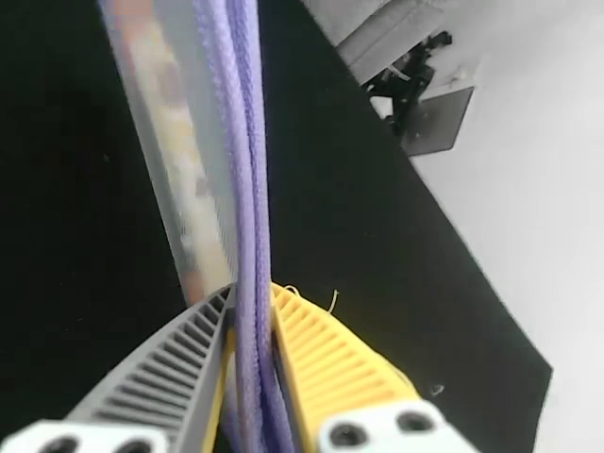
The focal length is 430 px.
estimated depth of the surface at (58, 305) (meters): 0.26
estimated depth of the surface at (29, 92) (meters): 0.27
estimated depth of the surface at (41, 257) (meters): 0.26
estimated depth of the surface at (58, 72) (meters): 0.28
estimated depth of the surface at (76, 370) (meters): 0.26
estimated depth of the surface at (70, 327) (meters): 0.26
